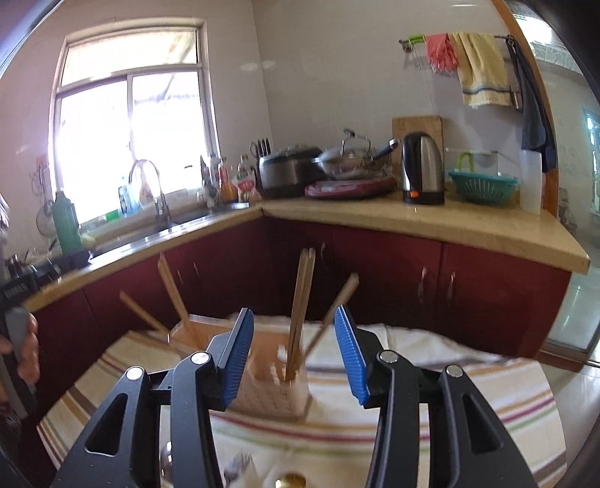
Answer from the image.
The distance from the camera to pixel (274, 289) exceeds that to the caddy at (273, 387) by 86 cm.
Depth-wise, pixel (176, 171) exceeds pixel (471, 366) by 99 cm.
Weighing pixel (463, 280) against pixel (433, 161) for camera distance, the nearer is pixel (463, 280).
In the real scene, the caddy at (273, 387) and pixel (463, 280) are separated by 50 cm, point to point.
